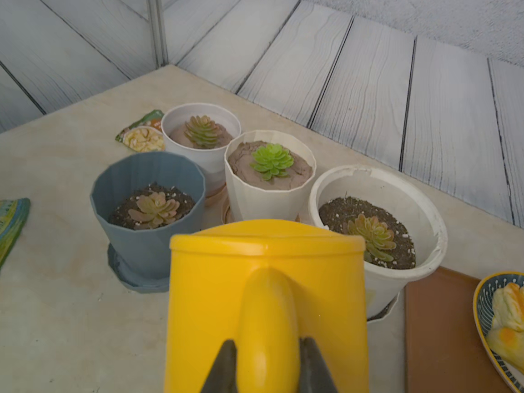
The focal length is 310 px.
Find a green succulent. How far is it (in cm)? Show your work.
Position in the image: (272, 157)
Edge pixels: (259, 147), (286, 176)
Size in the image = sqrt((286 - 259)^2 + (176 - 147)^2) = 40 px
Actual size ≈ 5.5 cm
Distance from the camera = focal length * actual size / size in the image = 310 * 5.5 / 40 = 42.6 cm
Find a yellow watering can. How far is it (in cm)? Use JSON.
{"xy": [266, 350], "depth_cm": 7.2}
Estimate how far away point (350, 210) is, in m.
0.423
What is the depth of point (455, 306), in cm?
44.3
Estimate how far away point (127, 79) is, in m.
0.870
